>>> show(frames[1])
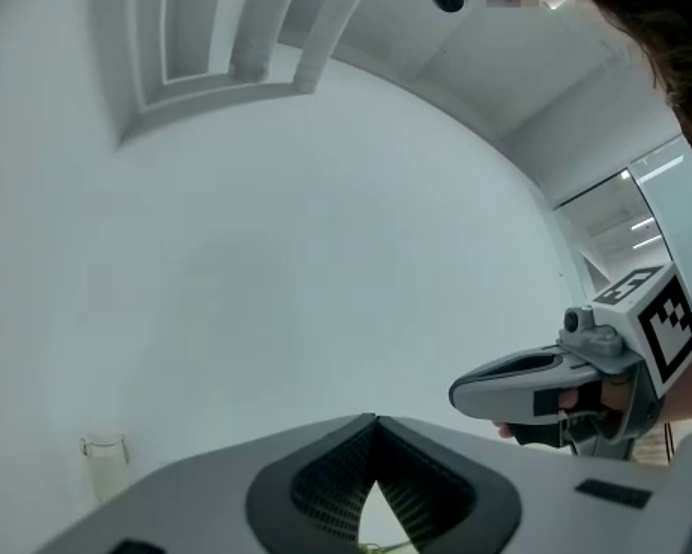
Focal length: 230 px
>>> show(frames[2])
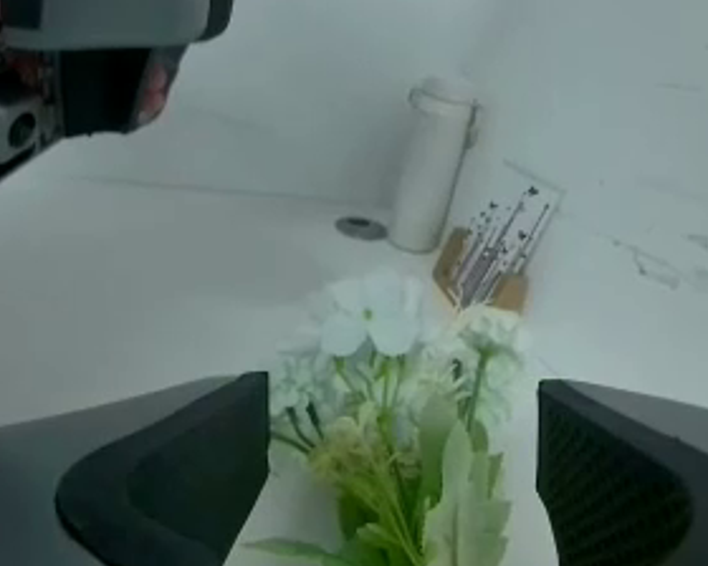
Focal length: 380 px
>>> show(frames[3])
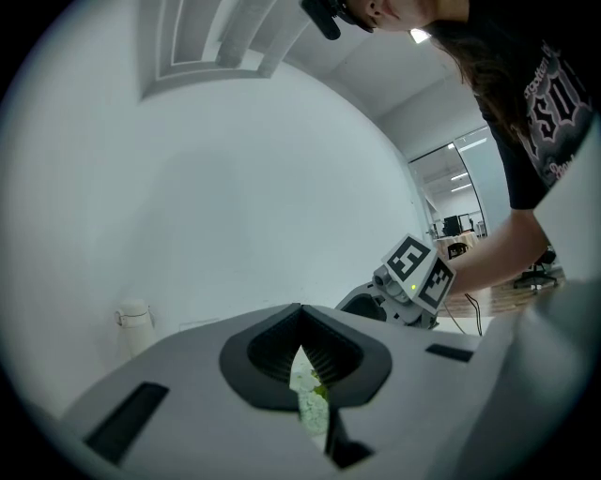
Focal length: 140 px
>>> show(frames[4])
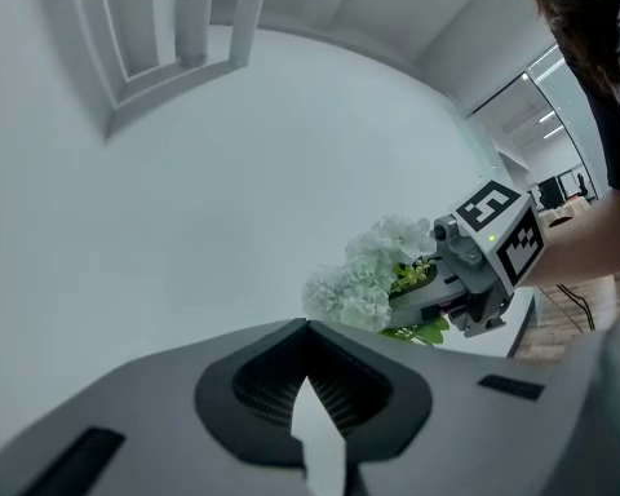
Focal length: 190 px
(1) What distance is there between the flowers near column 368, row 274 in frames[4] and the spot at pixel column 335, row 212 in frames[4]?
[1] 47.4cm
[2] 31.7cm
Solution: [1]
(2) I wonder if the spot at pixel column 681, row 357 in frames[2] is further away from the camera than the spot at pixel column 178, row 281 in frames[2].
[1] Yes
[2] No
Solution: [2]
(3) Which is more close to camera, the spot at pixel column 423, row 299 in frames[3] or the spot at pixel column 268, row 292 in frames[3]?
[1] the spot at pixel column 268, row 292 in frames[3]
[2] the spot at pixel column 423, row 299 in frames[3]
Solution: [2]
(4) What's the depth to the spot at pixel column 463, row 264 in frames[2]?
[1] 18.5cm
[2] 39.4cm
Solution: [2]
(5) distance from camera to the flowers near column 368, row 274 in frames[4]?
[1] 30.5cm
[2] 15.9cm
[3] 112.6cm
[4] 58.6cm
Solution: [2]
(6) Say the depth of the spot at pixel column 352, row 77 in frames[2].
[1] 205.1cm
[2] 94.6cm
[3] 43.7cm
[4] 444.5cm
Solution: [3]
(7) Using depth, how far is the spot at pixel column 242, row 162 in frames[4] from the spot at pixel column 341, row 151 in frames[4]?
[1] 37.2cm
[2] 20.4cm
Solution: [1]
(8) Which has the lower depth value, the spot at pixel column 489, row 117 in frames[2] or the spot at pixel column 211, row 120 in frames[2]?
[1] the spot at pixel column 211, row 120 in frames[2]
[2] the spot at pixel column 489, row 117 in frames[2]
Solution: [2]
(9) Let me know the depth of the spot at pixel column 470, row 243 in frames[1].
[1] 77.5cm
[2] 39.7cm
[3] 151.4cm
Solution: [1]
